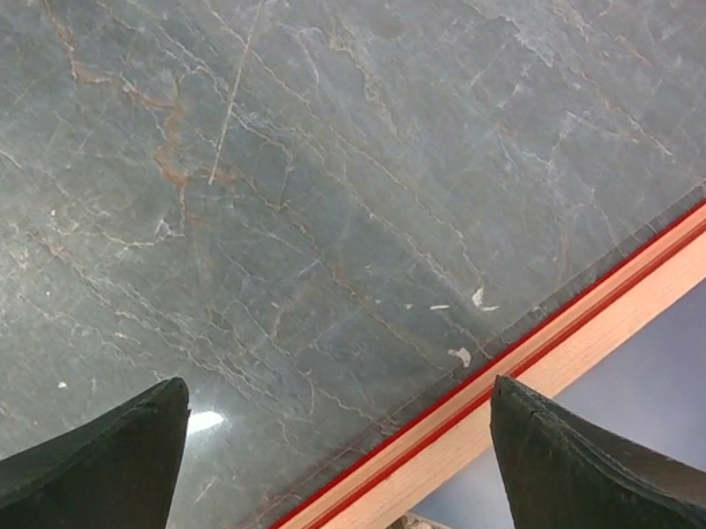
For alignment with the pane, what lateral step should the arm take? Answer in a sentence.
Taken left-right from the claw, the pane is located 9.7 cm to the left.
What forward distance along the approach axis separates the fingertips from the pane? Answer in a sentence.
Counting only the direction the gripper points, the pane is ahead of the jaw tips by 7.9 cm.
